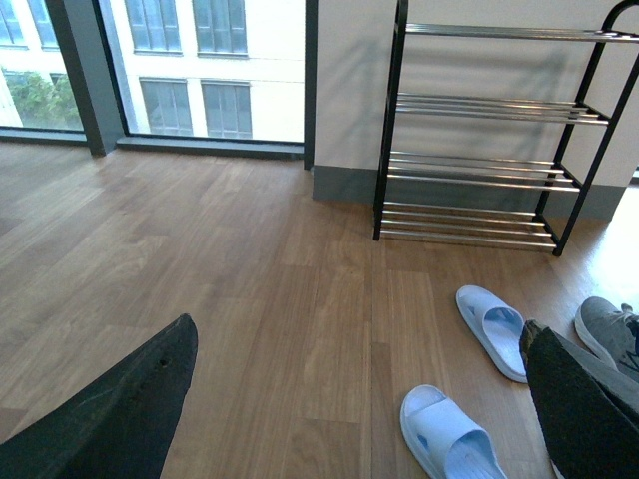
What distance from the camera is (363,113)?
1.121 meters

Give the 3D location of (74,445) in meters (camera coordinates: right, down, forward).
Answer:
(-0.037, 0.030, 0.059)

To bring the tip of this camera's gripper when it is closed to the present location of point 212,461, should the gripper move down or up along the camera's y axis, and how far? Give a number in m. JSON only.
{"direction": "down", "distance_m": 0.298}

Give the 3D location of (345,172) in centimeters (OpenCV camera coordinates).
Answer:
(8.4, -22.8, 125.7)

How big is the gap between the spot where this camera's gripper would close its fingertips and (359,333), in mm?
704

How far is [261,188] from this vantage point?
54.82 inches

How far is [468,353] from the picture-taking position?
752 millimetres

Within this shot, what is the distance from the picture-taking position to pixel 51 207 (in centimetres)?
125.0

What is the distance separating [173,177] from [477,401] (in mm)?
1244

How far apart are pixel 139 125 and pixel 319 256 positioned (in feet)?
4.697

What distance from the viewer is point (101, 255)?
1.016 m

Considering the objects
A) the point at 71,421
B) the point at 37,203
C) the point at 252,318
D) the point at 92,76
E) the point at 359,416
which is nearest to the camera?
the point at 71,421

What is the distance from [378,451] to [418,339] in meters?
0.251

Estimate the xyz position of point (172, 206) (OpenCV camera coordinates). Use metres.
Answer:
(-0.466, -0.123, 1.262)

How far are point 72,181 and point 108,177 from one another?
0.119 m

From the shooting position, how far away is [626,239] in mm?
1113

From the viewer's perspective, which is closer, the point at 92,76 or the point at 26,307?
the point at 26,307

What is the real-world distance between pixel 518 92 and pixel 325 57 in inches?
20.25

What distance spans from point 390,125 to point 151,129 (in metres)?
1.471

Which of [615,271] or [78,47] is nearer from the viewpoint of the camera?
[615,271]

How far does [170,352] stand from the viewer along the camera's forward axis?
0.085m

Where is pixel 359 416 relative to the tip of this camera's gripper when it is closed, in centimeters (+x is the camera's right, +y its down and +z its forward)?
(5.7, 25.7, 54.2)

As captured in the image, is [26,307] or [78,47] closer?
[26,307]

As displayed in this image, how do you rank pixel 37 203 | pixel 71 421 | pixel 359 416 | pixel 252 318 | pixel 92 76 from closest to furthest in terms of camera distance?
1. pixel 71 421
2. pixel 359 416
3. pixel 252 318
4. pixel 37 203
5. pixel 92 76

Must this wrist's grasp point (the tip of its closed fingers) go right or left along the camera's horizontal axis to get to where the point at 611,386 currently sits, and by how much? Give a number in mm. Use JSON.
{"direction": "right", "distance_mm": 45}

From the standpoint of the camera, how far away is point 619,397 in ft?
0.232

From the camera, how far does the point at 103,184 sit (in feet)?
4.620
